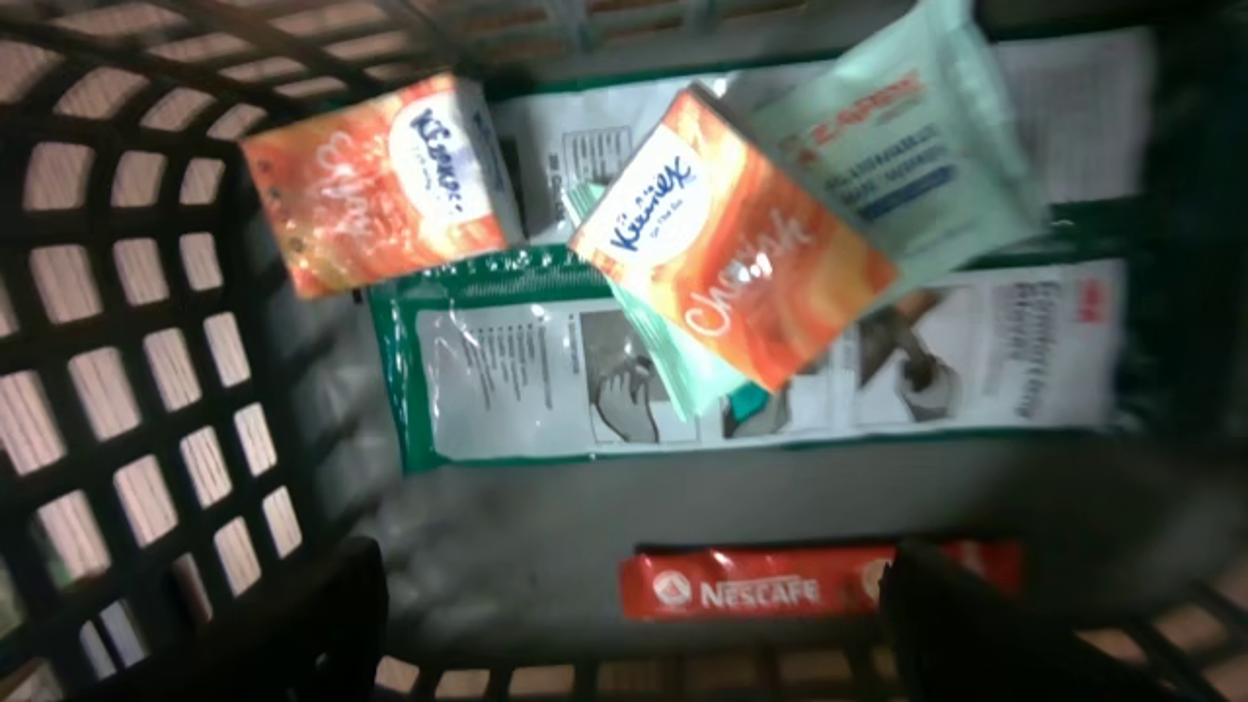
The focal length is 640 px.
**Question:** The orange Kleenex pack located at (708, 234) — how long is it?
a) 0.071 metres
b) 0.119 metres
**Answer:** a

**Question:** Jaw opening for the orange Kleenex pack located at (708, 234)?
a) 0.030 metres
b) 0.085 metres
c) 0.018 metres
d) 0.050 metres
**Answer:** d

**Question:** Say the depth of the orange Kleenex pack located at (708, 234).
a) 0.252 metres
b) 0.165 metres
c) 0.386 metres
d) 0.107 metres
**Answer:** b

